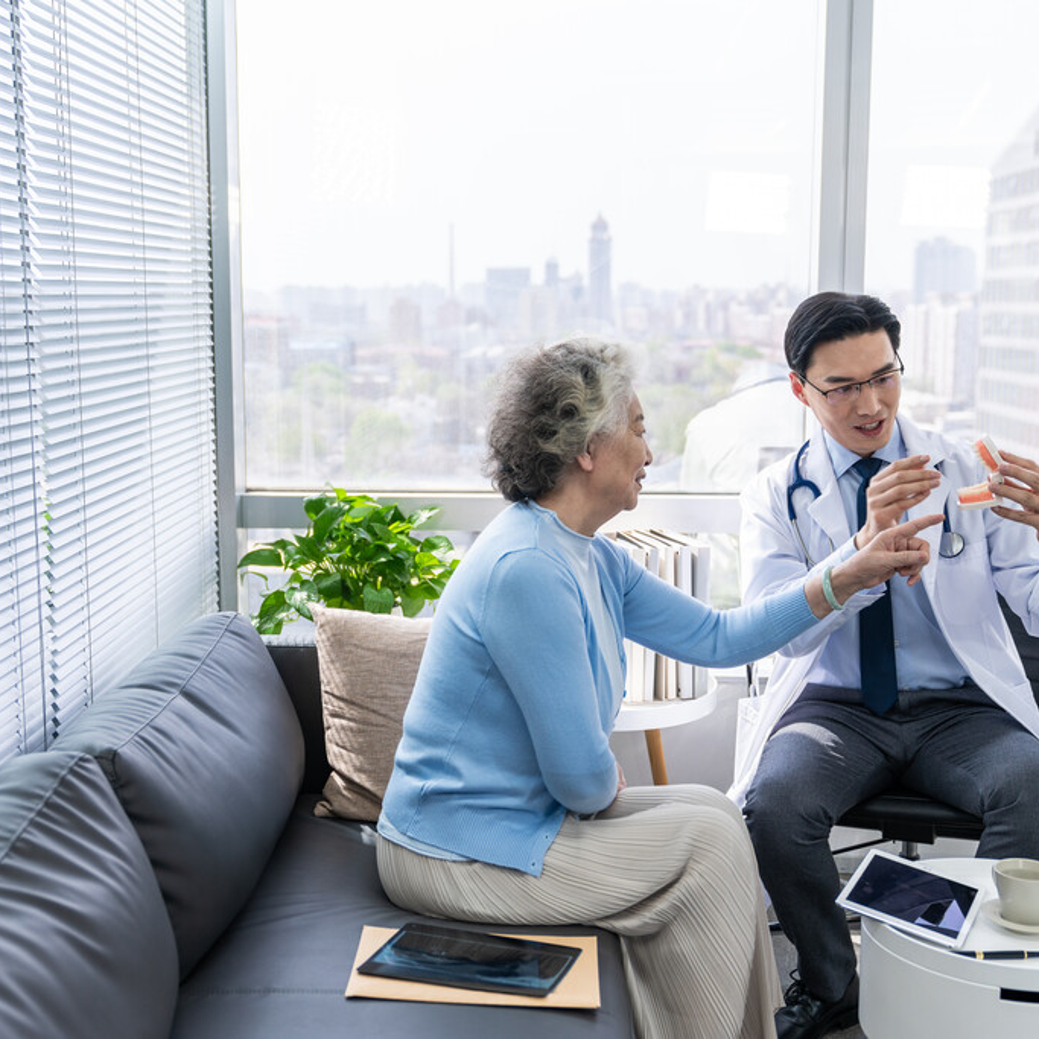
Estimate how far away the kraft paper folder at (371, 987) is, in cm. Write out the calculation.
Endpoints: (352, 963), (600, 976)
Physical span ≈ 37.0 cm
Apparent span = √((600 − 352)² + (976 − 963)²) = 248 px
Focal length ≈ 1270 px
Distance = focal length × physical span / apparent span = 1270 × 37.0 / 248 = 189.5 cm
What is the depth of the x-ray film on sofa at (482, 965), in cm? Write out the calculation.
Endpoints: (380, 947), (569, 971)
Physical span ≈ 29.4 cm
Apparent span = √((569 − 380)² + (971 − 947)²) = 191 px
Distance = focal length × physical span / apparent span = 1270 × 29.4 / 191 = 195.5 cm
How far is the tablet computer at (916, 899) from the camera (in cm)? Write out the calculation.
Endpoints: (852, 875), (973, 922)
Physical span ≈ 21.5 cm
Apparent span = √((973 − 852)² + (922 − 875)²) = 130 px
Distance = focal length × physical span / apparent span = 1270 × 21.5 / 130 = 210.0 cm
